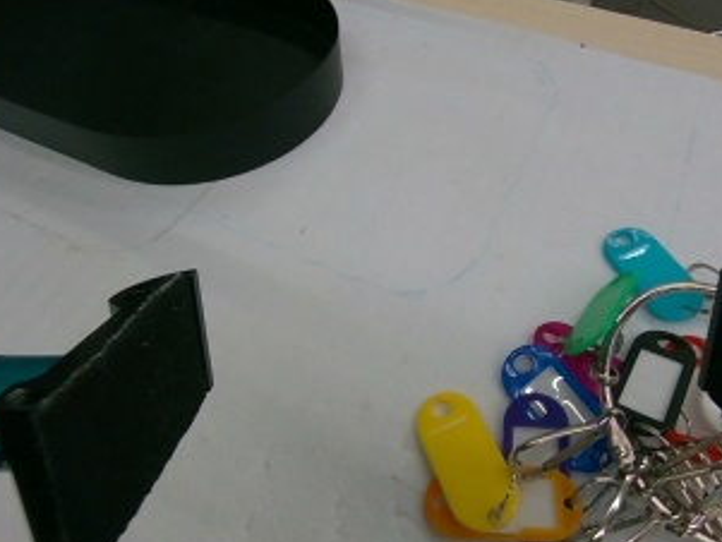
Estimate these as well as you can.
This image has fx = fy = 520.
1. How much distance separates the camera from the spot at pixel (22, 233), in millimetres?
Around 246 mm.
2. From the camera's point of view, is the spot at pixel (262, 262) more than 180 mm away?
Yes.
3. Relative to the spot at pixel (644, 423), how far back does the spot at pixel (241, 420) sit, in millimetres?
Around 27 mm.
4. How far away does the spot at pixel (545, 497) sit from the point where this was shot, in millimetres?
Around 156 mm.
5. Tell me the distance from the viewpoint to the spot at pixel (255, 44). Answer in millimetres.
Around 317 mm.
